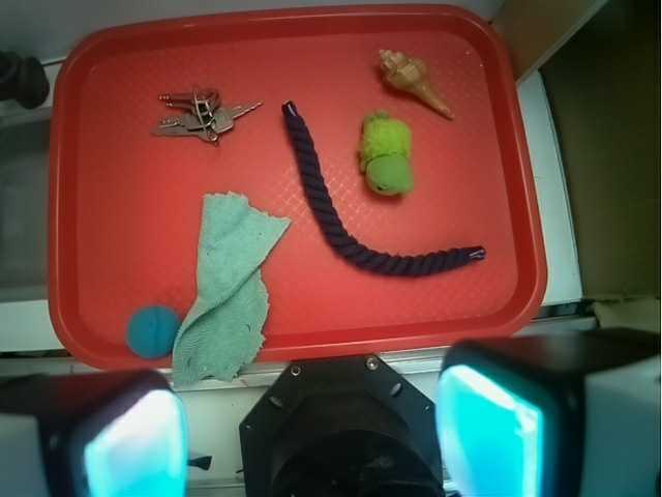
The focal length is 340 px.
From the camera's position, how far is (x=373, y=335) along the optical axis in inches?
10.56

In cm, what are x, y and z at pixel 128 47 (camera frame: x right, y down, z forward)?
(-16.9, -18.8, 29.4)

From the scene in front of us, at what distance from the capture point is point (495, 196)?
0.292 m

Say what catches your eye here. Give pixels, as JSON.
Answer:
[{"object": "rope", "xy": [327, 217]}]

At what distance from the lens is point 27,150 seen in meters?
0.288

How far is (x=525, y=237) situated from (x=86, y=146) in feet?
1.270

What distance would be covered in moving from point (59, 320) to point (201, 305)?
115 mm

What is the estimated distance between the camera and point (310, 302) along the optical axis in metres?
0.279

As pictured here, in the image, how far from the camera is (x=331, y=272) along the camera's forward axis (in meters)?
0.281

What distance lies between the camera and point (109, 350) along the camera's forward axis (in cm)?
26.7

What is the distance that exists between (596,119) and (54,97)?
465 mm

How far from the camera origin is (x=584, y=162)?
279 mm

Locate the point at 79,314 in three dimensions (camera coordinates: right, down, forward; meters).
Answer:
(-0.196, 0.050, 0.273)

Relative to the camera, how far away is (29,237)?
0.282m

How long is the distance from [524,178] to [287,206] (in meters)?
0.202
